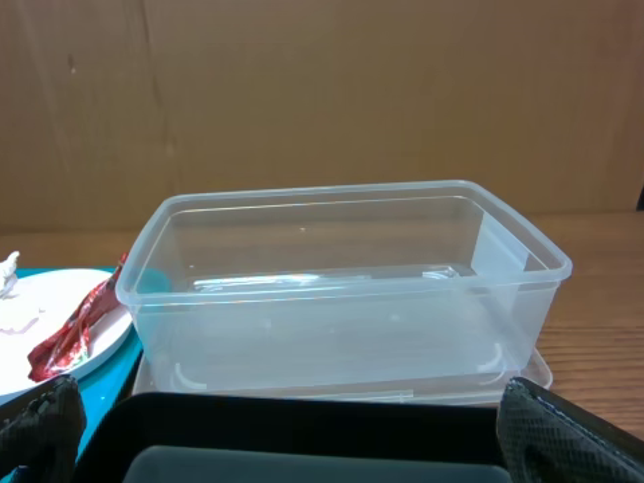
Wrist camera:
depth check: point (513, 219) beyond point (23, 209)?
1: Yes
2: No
2
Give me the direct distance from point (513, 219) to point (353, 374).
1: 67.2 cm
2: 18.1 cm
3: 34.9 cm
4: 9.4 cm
2
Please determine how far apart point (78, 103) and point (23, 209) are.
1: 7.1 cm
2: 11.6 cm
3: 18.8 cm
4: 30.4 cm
3
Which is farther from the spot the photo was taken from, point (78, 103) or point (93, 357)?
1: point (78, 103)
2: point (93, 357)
1
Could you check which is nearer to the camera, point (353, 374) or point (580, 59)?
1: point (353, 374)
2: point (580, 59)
1
